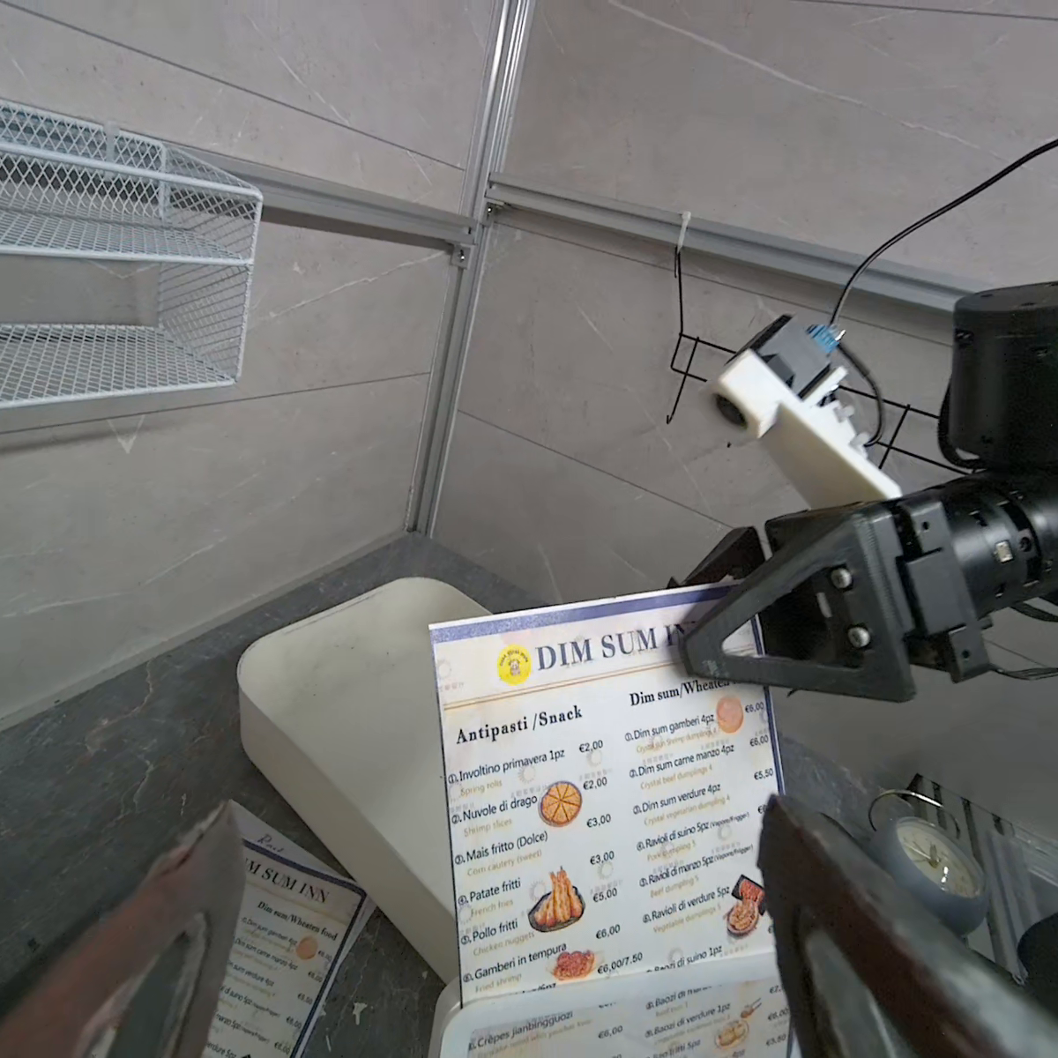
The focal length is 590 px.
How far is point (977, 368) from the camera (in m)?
0.243
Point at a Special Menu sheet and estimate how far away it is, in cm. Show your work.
Position in the image: (609, 762)
Opposite edges: (448, 812), (779, 763)
Size in pixels = sqrt((779 - 448)^2 + (812 - 763)^2) = 335 px
Real size: about 13.4 cm
Depth = focal length * real size / size in pixels = 590 * 13.4 / 335 = 23.6 cm
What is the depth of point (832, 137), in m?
0.609
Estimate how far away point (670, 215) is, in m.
0.678
